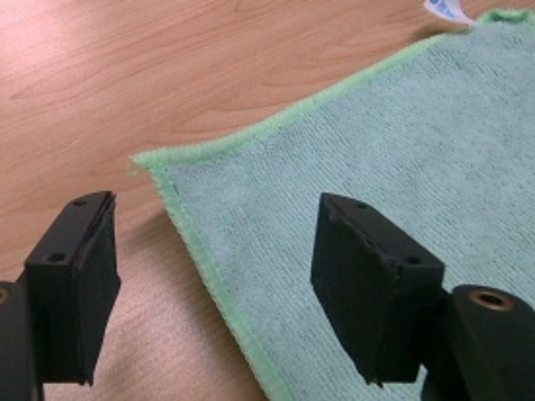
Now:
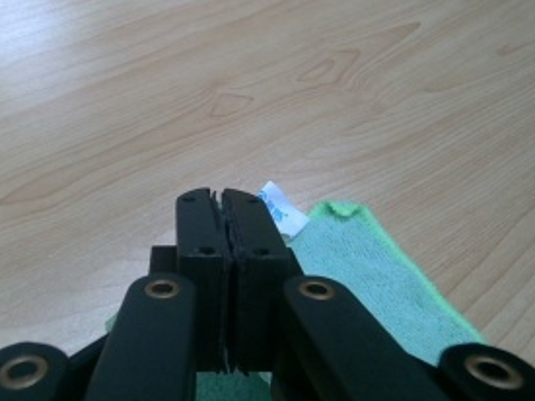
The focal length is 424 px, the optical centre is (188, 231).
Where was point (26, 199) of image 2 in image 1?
[43, 92]
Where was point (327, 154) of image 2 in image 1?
[367, 42]
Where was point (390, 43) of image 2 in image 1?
out of view
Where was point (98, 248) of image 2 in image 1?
[122, 134]
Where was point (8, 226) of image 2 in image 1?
[26, 117]
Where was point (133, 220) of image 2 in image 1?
[158, 108]
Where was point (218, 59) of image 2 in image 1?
out of view
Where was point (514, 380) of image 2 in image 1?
on the gripper
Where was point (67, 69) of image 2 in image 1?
out of view
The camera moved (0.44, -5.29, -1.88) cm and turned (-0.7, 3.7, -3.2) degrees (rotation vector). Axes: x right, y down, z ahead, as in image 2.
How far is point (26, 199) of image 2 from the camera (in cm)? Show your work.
Same point in image 1: (43, 92)
Lens distortion: small
With the camera's turn undone = (43, 92) rotated by (0.7, -3.7, 3.2) degrees = (19, 74)
Shift in y = 74 - 199 = -125 px
Pixels from centre = 74 - 231 = -157 px
Depth = (focal length * move down - pixels from centre * move ahead) / shift = (424 * (-5.29) - (-157) * (-1.88)) / (-125) = (-2242.96 - 295.16) / (-125) = -2538.12 / (-125) = 20.3 cm
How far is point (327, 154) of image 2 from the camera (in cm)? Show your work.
Same point in image 1: (367, 42)
Lens distortion: small
With the camera's turn undone = (367, 42) rotated by (0.7, -3.7, 3.2) degrees = (347, 50)
Shift in y = 50 - 154 = -104 px
Pixels from centre = 50 - 231 = -181 px
Depth = (focal length * move down - pixels from centre * move ahead) / shift = (424 * (-5.29) - (-181) * (-1.88)) / (-104) = (-2242.96 - 340.28) / (-104) = -2583.24 / (-104) = 24.8 cm
